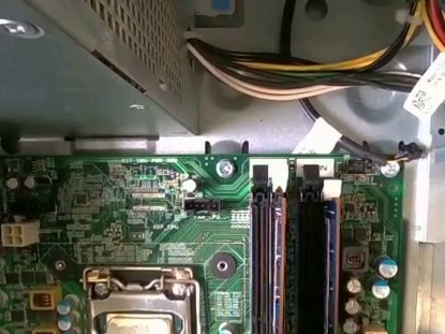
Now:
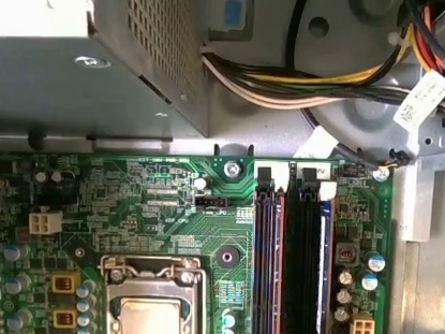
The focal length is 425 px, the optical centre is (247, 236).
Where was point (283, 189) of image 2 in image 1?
[282, 189]
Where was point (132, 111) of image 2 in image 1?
[101, 103]
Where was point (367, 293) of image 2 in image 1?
[378, 301]
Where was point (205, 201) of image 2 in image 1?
[196, 204]
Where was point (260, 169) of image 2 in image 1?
[255, 167]
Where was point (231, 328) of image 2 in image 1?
out of view
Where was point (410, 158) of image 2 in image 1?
[422, 150]
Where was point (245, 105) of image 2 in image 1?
[237, 98]
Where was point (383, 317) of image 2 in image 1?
[396, 327]
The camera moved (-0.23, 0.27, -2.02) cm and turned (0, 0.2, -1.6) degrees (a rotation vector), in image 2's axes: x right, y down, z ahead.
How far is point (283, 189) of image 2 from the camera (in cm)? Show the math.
Match in image 1: (282, 189)
Lens distortion: small
Corrected for the turn = (282, 189) rotated by (0, -0.2, 1.6) degrees = (282, 190)
Shift in x = 282 − 283 = -1 px, too small to triangulate
Depth by eye ≈ 19.6 cm
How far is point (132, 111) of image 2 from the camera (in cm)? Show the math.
Match in image 1: (101, 103)
Lens distortion: small
Corrected for the turn = (101, 103) rotated by (0, -0.2, 1.6) degrees = (103, 99)
Shift in x = 103 − 132 = -29 px
Pixels from centre = 103 − 247 = -144 px
Depth = (focal length × move right − pixels from centre × move ahead) / shift = (425 × (-0.23) − (-144) × (-2.02)) / (-29) = (-97.75 − 290.88) / (-29) = -388.63 / (-29) = 13.4 cm
